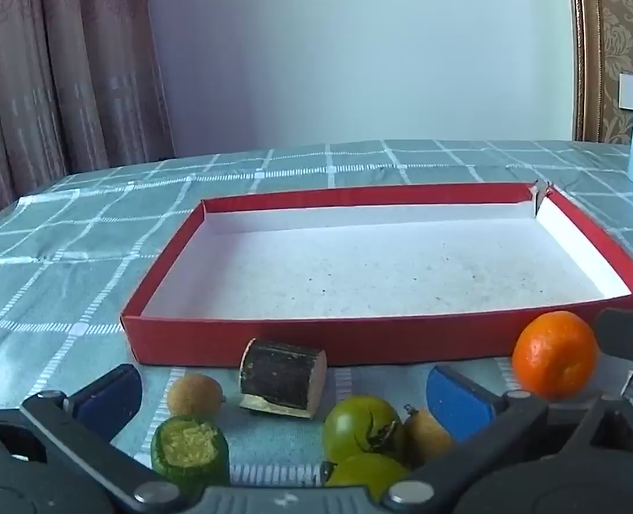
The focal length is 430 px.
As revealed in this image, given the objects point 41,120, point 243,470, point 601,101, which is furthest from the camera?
point 601,101

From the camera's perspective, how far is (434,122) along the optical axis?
1.146m

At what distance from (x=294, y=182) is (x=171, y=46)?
1.004 meters

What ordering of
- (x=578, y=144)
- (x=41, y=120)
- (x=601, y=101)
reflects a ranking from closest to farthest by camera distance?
(x=578, y=144) < (x=41, y=120) < (x=601, y=101)

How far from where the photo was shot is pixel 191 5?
1134mm

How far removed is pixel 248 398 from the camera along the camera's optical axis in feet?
0.635

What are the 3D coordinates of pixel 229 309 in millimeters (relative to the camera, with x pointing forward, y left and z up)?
(281, 57, -34)

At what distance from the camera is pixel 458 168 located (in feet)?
1.768

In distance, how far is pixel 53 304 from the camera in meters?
0.298

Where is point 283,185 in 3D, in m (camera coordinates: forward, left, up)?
(0.507, 0.039, 0.085)

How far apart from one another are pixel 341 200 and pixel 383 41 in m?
0.896

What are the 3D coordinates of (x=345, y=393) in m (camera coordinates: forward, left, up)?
(0.212, -0.015, -0.069)

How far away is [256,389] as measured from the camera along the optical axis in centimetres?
18.6

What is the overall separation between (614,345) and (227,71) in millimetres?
1290

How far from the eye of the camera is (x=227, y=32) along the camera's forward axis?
3.799 ft

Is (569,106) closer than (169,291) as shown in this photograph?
No

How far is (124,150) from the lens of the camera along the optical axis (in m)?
1.192

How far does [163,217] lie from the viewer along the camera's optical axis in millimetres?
445

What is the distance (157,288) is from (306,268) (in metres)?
0.110

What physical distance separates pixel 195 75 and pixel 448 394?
1348 millimetres

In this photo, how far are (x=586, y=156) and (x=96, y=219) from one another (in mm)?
727

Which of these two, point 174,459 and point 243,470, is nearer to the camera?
point 174,459

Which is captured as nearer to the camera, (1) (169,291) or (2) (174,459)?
(2) (174,459)
